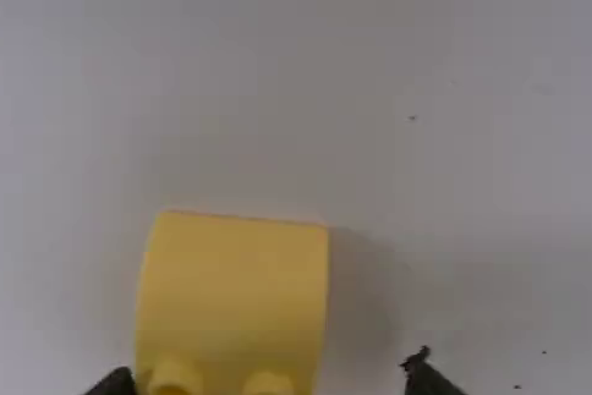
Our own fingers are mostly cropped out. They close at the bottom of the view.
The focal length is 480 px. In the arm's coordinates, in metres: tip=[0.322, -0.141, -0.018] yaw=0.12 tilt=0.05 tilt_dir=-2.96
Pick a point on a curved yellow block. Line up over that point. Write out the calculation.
Curved yellow block: pixel (235, 286)
Where the gripper would land: (270, 390)
Offset right in the picture ≈ -0.006 m
Offset up in the picture ≈ 0.027 m
Picture right, in the arm's axes = (cos(yaw), sin(yaw)) = (cos(0.12), sin(0.12)) = (0.993, 0.120)
Picture up, in the arm's axes = (-sin(yaw), cos(yaw)) = (-0.120, 0.993)
Move = offset right × picture right + offset up × picture up = -0.006 × (0.993, 0.120) + 0.027 × (-0.120, 0.993) = (-0.009, 0.026) m
New position = tip + move = (0.322, -0.141) + (-0.009, 0.026) = (0.313, -0.115) m
Length of the move = √((-0.009)² + 0.026²) = 0.028 m
Lined up before the move (within 0.02 m)? 0.028 ≥ 0.02, so no
